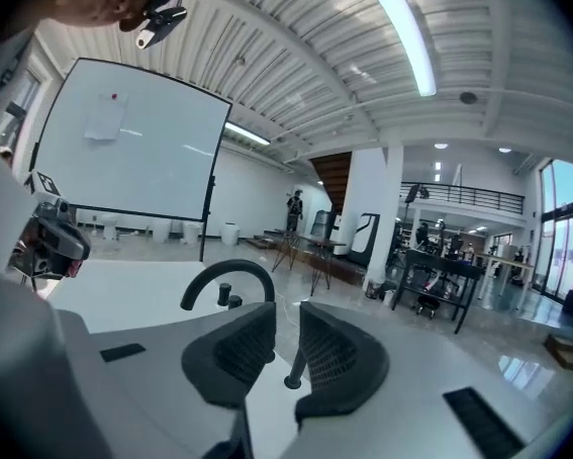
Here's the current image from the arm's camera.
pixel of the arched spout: <228, 265>
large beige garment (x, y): Can't see any large beige garment
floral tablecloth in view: No
